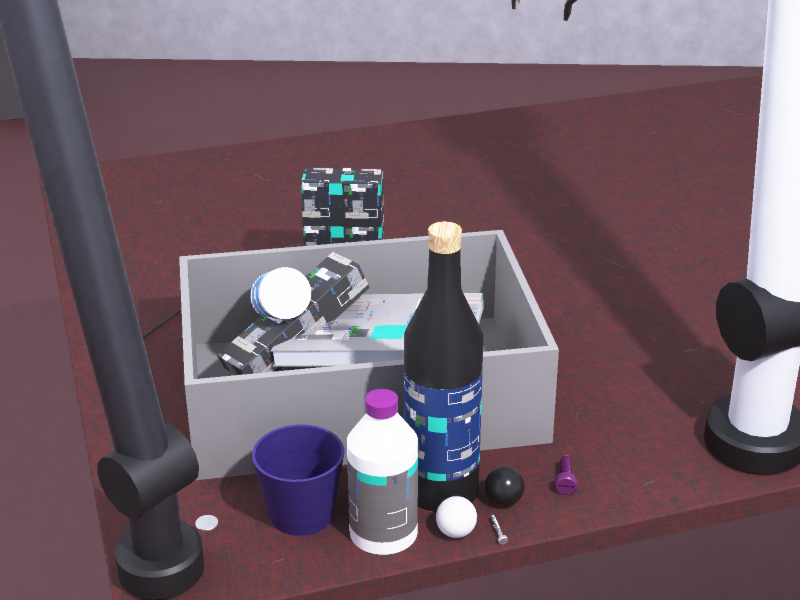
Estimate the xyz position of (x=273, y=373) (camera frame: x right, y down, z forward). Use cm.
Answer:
(-12.6, 7.3, 134.7)

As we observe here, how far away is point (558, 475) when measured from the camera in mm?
1366

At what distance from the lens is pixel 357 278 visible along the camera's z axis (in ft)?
4.925

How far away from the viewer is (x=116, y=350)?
113.9 centimetres

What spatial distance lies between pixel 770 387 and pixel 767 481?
10.2 centimetres

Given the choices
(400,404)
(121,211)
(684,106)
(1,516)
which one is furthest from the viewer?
(1,516)

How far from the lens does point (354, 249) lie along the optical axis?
157.2cm

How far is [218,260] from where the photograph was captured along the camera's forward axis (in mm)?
1551

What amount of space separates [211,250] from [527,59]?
3023mm

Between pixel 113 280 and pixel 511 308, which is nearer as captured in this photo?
pixel 113 280

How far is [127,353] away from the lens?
114.4cm

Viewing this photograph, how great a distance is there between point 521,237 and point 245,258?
44.2 cm

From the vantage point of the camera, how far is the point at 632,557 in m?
2.537

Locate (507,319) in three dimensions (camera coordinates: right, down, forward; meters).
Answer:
(0.126, 0.023, 1.574)

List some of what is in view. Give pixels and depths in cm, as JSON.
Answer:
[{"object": "ball", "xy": [456, 517], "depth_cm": 129.2}, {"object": "bottle", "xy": [444, 377], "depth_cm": 126.3}]

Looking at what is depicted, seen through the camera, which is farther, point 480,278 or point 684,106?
point 684,106

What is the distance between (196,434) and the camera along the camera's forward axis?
4.475 feet

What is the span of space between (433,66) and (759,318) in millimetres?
3441
